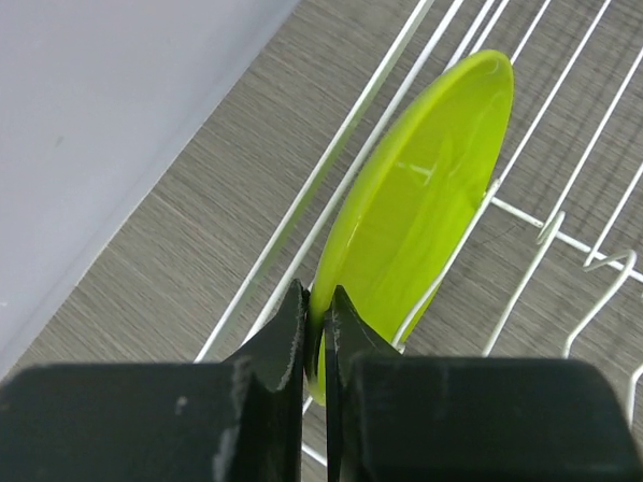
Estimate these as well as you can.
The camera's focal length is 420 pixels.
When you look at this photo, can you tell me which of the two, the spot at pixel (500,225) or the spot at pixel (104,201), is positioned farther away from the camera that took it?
the spot at pixel (104,201)

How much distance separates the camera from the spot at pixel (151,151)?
11.4 inches

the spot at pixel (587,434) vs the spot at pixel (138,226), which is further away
the spot at pixel (138,226)

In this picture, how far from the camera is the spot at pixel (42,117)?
8.5 inches

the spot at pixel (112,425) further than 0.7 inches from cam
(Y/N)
Y

